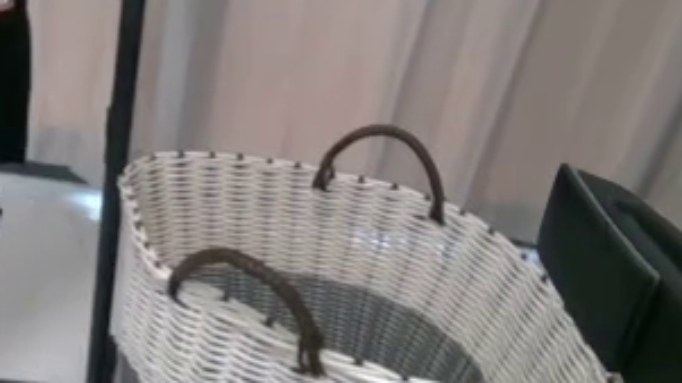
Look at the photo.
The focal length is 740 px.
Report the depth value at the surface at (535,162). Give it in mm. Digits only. 1772
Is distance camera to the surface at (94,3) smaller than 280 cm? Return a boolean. True
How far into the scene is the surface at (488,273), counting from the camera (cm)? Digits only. 80.9
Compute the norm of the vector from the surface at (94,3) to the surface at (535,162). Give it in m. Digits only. 1.042
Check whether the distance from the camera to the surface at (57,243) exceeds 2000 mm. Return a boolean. False
